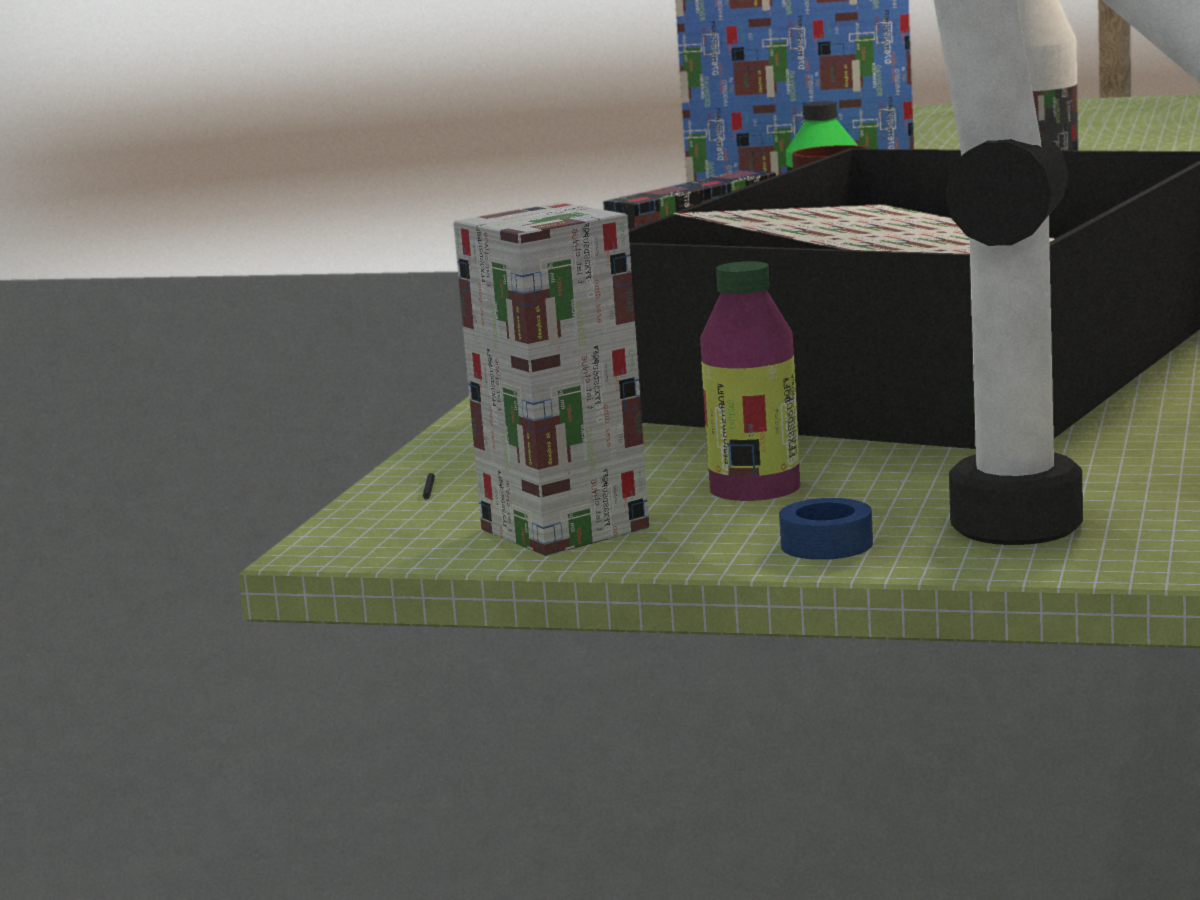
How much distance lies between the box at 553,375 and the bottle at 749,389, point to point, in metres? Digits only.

0.13

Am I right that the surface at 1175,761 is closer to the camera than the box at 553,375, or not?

no

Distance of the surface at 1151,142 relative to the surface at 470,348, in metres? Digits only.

1.46

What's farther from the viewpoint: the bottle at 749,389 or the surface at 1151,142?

surface at 1151,142

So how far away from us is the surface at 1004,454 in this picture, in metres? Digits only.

1.20

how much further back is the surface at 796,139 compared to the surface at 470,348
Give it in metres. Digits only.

0.76

